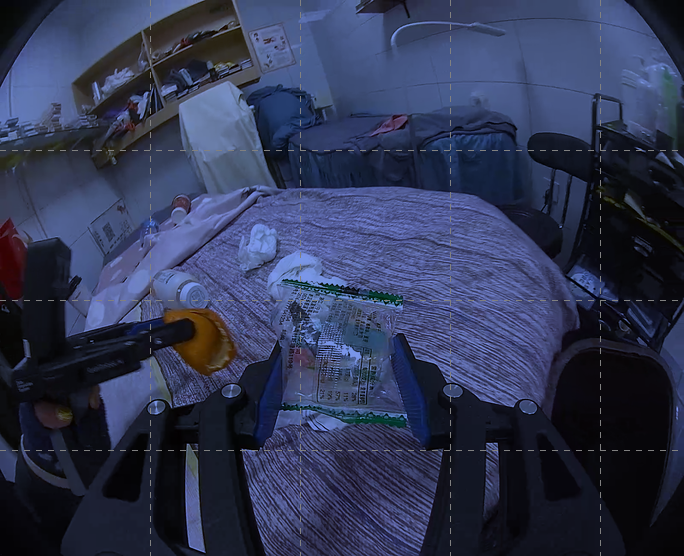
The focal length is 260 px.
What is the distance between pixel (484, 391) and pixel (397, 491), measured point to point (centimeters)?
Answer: 8.7
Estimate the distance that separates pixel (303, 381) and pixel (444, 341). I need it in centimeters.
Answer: 12.2
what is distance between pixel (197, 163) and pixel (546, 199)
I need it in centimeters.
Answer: 185.1
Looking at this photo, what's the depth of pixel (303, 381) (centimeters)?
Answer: 10.7
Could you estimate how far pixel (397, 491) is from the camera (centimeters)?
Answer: 11.4
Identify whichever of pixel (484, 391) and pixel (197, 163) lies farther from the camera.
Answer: pixel (197, 163)
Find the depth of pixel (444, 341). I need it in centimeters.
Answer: 18.5
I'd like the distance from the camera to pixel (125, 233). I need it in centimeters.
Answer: 150.6
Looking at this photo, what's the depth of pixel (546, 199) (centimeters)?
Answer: 83.6
